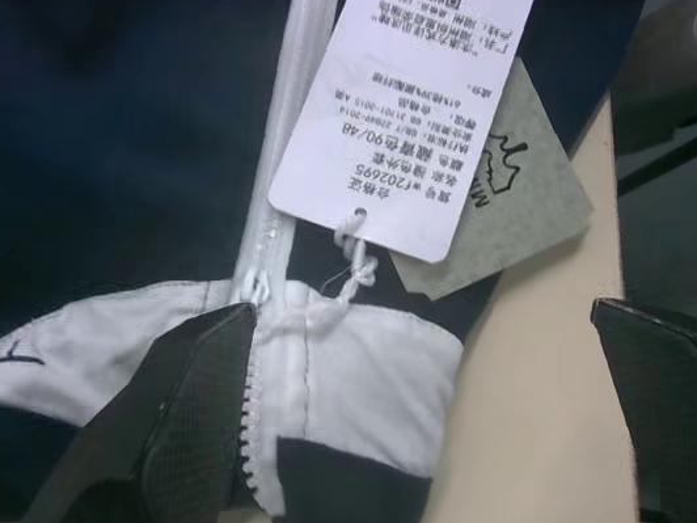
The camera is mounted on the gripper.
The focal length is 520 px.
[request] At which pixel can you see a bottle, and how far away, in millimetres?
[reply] I can't tell, because I don't see any bottle.
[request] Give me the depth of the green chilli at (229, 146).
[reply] I can't see the green chilli here.
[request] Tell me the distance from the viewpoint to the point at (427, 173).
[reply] 147 mm
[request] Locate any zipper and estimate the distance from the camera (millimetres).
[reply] (266, 386), 126 mm
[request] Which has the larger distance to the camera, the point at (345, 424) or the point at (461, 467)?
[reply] The point at (461, 467)
